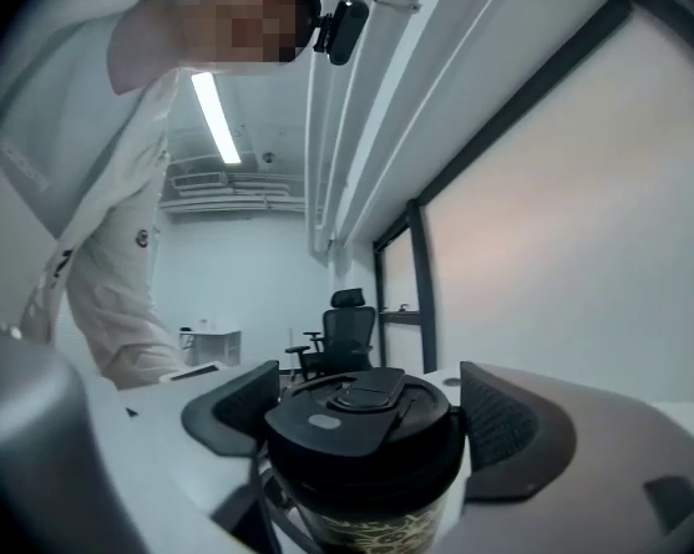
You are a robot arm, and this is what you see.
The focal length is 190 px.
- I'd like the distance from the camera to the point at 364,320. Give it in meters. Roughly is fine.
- Its depth is about 1.49 meters.
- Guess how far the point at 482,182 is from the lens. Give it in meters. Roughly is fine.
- I'd estimate 0.74 meters.
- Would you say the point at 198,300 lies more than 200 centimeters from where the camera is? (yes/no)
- yes
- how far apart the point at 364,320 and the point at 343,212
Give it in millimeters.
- Best guess: 1066 millimeters.
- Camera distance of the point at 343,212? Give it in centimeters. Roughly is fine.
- 183 centimeters.
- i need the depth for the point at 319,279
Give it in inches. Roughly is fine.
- It's about 116 inches away.
